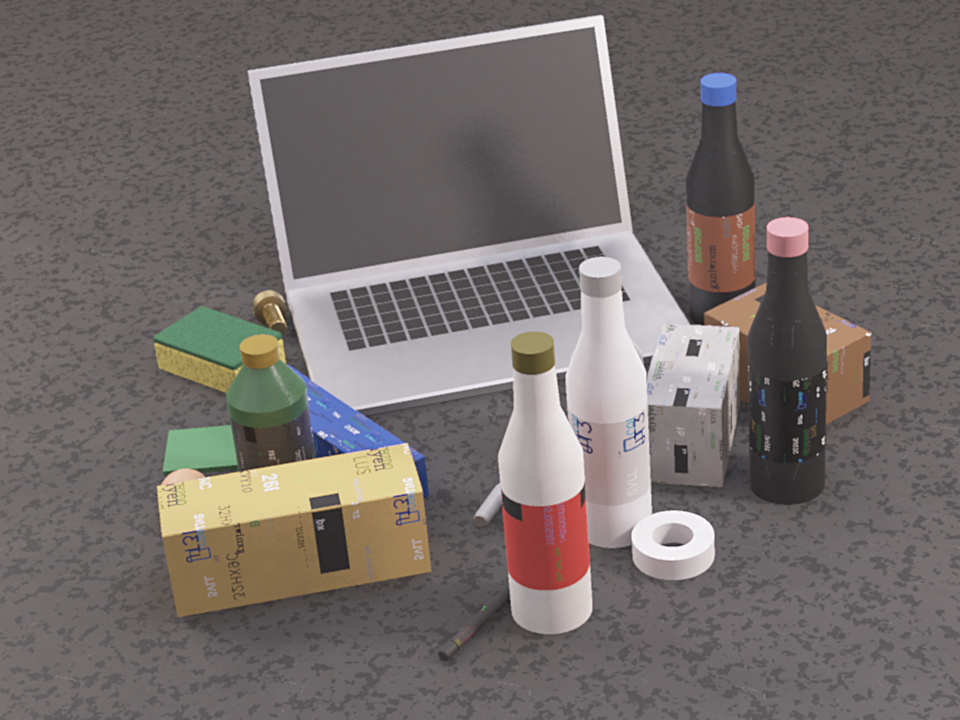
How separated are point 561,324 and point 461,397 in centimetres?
13.4

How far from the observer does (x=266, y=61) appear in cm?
245.9

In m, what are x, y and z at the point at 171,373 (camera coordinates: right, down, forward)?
(-0.279, 0.012, 1.855)

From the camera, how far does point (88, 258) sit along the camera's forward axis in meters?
2.059

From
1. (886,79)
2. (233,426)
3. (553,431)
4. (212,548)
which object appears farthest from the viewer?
(886,79)

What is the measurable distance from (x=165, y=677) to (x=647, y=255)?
70.6 centimetres

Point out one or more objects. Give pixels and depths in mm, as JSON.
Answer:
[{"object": "box", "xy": [692, 404], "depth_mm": 1605}, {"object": "laptop", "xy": [449, 209], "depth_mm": 1960}]

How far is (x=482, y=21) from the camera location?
8.251 ft

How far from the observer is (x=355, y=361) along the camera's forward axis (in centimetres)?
182.5

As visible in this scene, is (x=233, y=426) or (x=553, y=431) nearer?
(x=553, y=431)

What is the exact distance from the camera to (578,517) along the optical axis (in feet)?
4.783

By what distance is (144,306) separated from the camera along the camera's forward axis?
1966mm

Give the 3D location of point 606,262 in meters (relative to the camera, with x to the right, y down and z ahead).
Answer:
(0.092, -0.071, 1.492)

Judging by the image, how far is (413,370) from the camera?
1804mm

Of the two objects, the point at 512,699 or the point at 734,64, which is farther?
the point at 734,64

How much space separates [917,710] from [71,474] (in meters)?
0.736

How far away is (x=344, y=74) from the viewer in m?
1.923

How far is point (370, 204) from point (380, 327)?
0.462 ft
